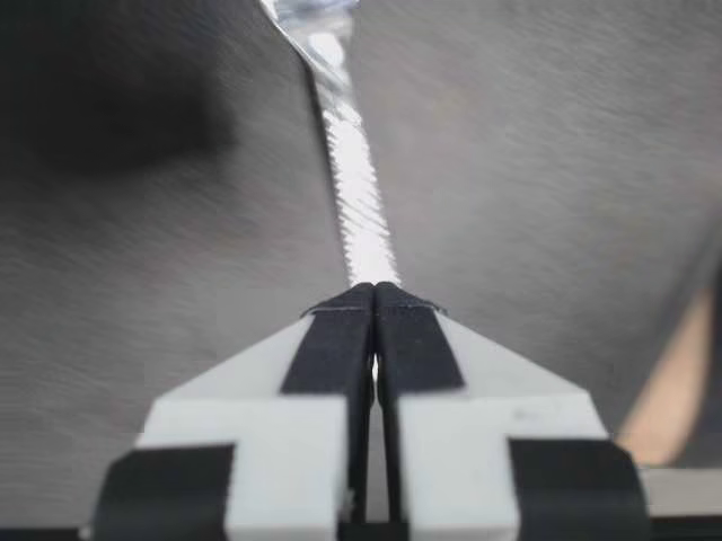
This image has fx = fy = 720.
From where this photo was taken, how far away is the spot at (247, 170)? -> 20.8 cm
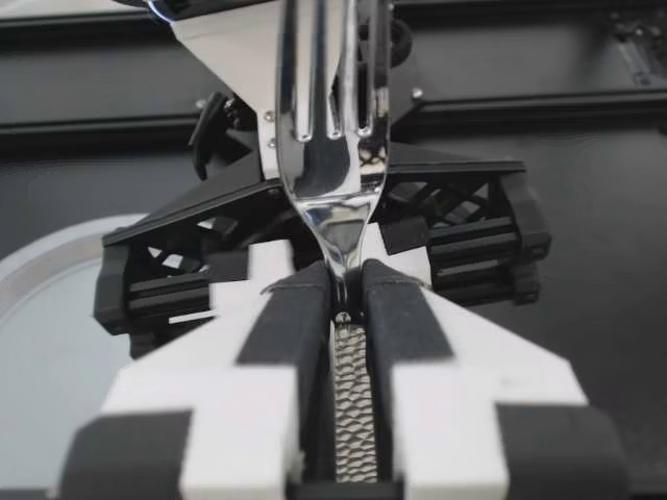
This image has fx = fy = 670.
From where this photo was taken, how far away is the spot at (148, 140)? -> 52.8 cm
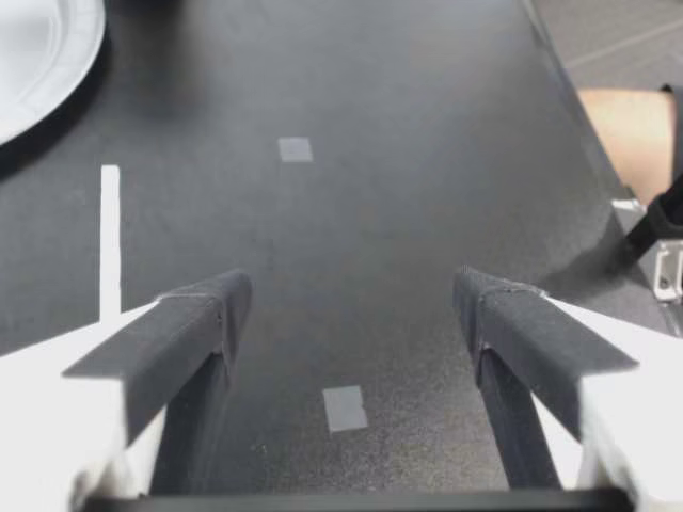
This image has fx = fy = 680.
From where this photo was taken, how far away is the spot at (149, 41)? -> 42.1 cm
